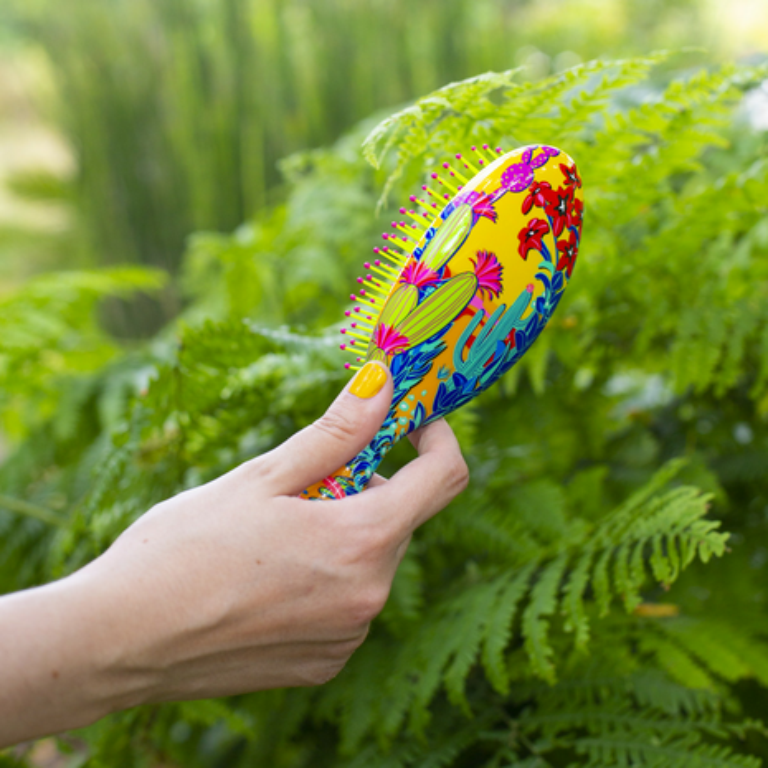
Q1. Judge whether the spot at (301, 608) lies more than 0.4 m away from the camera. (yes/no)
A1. No

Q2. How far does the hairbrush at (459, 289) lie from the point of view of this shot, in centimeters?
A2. 34.0 cm

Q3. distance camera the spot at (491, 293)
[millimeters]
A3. 344 mm

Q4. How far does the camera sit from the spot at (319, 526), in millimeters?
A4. 304 mm

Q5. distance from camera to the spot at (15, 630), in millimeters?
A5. 272 mm

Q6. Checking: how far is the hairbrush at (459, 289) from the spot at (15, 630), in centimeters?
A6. 19.6 cm

